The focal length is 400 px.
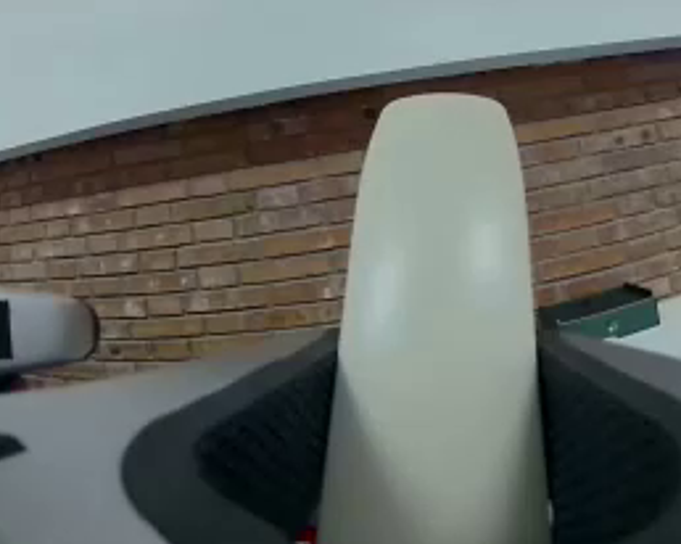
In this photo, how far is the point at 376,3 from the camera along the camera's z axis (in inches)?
30.70

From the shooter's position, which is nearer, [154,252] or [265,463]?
[265,463]

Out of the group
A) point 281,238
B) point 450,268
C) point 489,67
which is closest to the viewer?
point 450,268

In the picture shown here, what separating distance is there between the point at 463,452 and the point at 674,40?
1.157 meters

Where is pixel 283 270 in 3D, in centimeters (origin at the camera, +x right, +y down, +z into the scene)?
(-14.3, -0.1, 105.2)

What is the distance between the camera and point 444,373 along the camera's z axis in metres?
0.099

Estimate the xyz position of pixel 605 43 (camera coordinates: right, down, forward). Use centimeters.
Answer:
(61.7, -51.0, 68.8)

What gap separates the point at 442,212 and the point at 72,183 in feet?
4.510

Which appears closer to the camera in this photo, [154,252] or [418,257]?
[418,257]

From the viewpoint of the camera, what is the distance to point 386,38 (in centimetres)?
78.8

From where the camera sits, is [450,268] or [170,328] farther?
[170,328]

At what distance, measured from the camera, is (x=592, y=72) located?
82.2 cm

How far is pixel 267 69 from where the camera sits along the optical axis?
849 millimetres

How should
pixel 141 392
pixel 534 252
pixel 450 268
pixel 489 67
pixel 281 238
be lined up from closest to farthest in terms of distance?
1. pixel 141 392
2. pixel 450 268
3. pixel 489 67
4. pixel 534 252
5. pixel 281 238

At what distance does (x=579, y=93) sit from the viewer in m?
0.841

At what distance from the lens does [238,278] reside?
3.543 feet

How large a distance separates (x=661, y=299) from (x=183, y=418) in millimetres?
1174

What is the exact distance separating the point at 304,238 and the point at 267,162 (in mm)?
221

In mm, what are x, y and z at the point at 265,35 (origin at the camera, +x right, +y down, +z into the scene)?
(-202, -535, 838)

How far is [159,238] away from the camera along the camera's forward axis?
1.117 metres

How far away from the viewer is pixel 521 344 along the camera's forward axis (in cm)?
10.0

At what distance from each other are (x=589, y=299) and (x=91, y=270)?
137.3cm

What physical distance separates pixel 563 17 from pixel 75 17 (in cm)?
132.8
